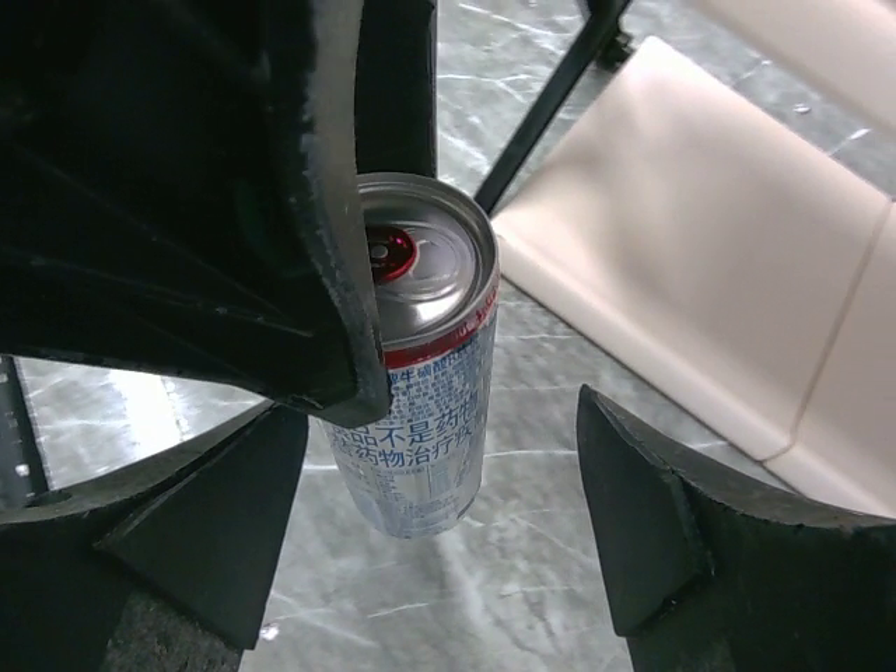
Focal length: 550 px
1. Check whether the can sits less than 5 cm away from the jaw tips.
yes
